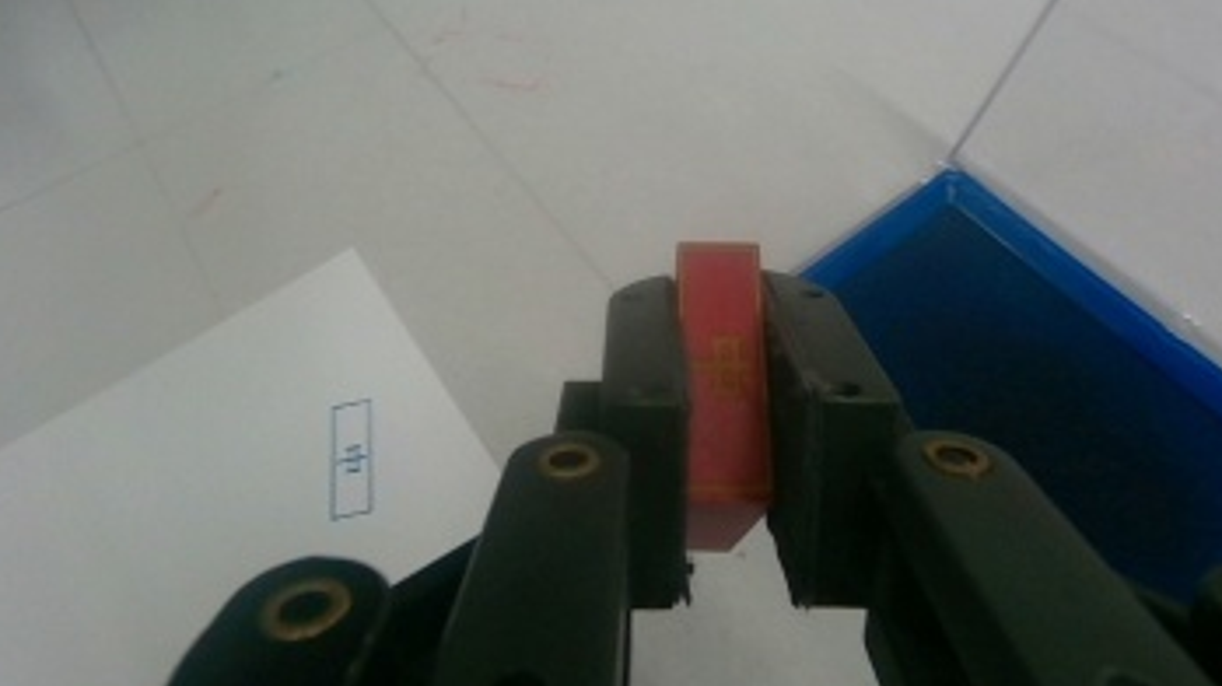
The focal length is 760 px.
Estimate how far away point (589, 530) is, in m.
0.062
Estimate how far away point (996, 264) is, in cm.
18.8
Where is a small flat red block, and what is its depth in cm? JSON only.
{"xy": [723, 386], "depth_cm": 9.3}
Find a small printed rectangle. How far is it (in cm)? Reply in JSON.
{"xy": [351, 460], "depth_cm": 18.7}
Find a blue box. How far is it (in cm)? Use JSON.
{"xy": [1094, 404], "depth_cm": 16.7}
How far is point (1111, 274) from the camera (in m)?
0.201
